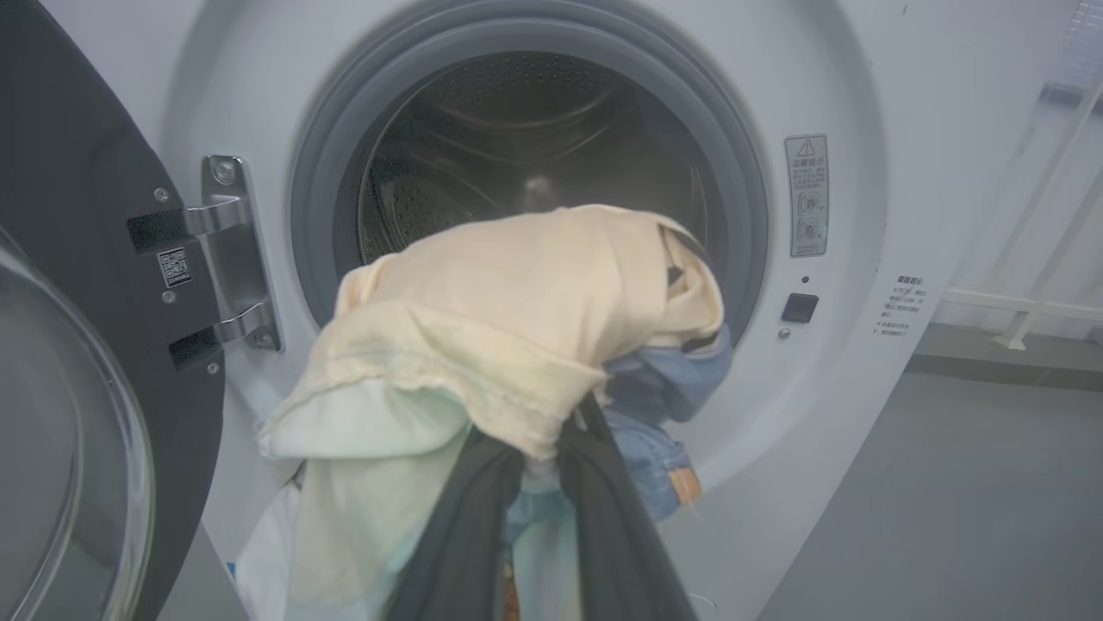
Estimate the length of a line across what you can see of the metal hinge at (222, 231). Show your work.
True span ≈ 11.3 cm
Opposite edges: (207, 156), (244, 340)
Span in the image = √((244 - 207)² + (340 - 156)²) = 188 px
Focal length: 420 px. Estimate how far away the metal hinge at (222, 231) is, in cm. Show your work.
Depth = focal length · true span / span in the image = 420 · 11.3 / 188 = 25.2 cm
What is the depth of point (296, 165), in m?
0.247
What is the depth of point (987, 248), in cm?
115.6
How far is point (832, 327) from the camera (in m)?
0.299
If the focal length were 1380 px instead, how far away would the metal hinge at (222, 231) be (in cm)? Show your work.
Depth = focal length · true span / span in the image = 1380 · 11.3 / 188 = 82.9 cm
